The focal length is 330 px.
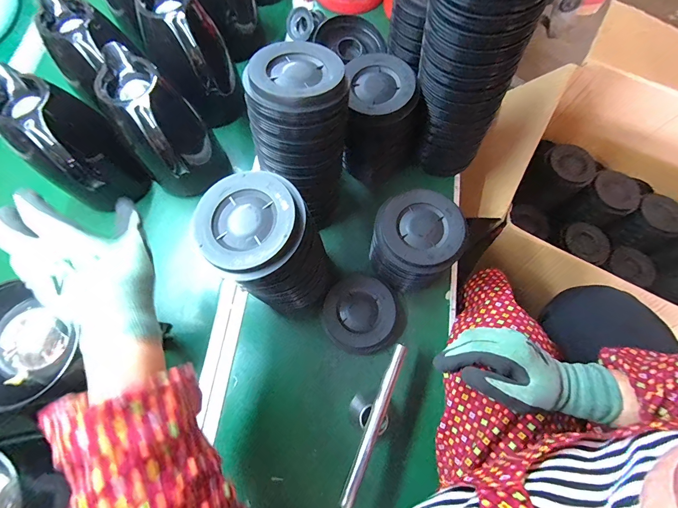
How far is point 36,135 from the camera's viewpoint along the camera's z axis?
0.398 meters

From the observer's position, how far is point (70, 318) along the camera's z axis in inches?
11.21

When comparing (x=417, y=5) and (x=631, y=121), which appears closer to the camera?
(x=417, y=5)

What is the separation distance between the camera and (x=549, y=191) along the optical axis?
2.742ft

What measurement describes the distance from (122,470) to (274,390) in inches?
10.64

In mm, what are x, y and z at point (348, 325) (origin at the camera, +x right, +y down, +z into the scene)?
(14, 107, 493)

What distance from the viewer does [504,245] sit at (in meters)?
0.624

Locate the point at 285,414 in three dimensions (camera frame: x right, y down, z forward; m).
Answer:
(-0.079, 0.239, 0.488)

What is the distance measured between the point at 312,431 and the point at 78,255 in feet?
1.229

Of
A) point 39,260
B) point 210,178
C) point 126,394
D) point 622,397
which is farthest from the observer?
point 210,178

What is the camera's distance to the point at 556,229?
0.905 m

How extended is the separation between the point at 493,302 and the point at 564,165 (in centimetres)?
54.0

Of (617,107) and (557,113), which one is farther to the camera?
(557,113)

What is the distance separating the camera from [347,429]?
47.4cm

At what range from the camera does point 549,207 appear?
86.7 cm

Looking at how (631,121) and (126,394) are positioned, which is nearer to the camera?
(126,394)

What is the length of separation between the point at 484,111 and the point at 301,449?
0.545 metres

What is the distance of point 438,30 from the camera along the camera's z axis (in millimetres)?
373

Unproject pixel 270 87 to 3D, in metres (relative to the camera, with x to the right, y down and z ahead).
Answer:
(-0.075, -0.182, 0.359)

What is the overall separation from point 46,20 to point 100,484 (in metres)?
0.589

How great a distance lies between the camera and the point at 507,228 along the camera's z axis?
1.971 feet

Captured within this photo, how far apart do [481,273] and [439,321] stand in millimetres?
111

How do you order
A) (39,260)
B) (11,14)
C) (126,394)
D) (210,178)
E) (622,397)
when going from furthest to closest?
(11,14) > (210,178) > (622,397) > (39,260) > (126,394)
